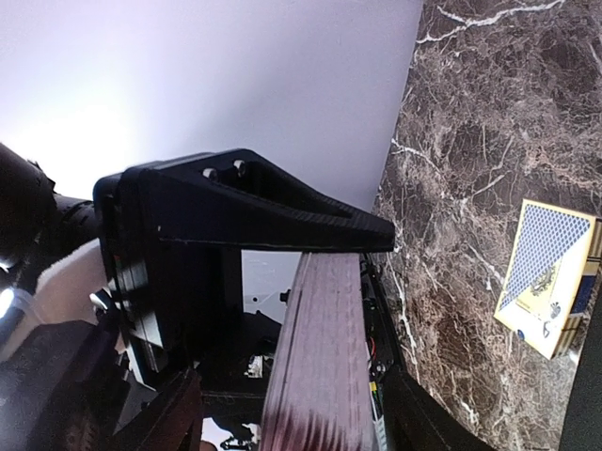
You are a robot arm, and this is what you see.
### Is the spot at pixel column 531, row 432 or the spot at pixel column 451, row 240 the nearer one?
The spot at pixel column 531, row 432.

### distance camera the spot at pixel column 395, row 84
Approximately 479 millimetres.

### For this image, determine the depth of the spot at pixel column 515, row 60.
Approximately 203 millimetres.

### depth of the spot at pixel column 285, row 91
Approximately 483 millimetres.

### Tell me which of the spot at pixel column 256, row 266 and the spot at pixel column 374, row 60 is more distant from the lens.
The spot at pixel column 256, row 266.

